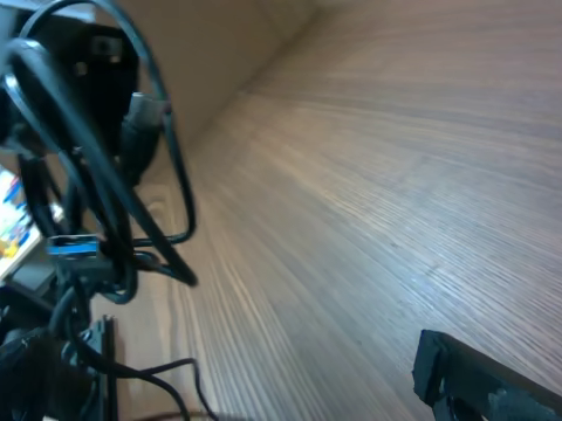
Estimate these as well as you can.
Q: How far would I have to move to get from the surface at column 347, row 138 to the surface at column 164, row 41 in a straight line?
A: Roughly 53.5 cm in a straight line.
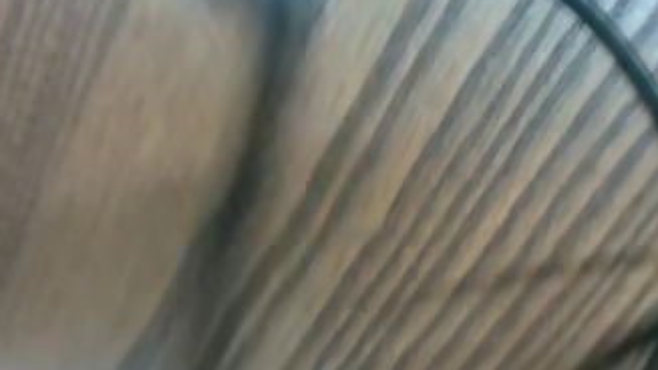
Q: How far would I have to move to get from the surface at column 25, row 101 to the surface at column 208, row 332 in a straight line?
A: Roughly 7.5 cm in a straight line.
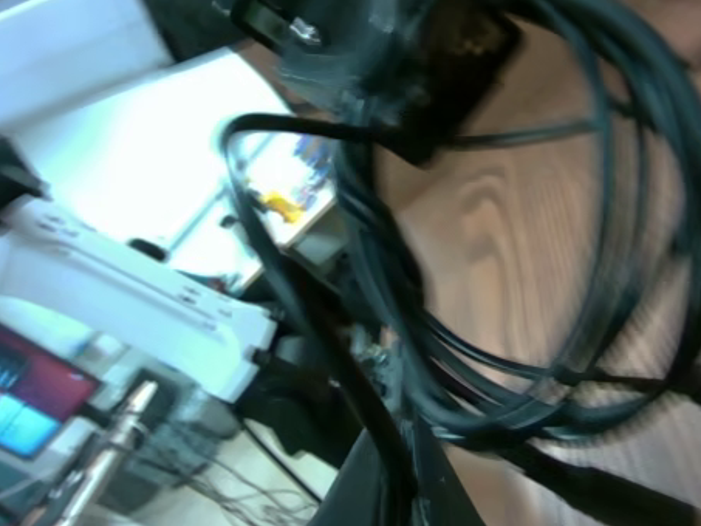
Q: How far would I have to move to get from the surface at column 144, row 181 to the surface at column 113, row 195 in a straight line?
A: Roughly 17.8 cm in a straight line.
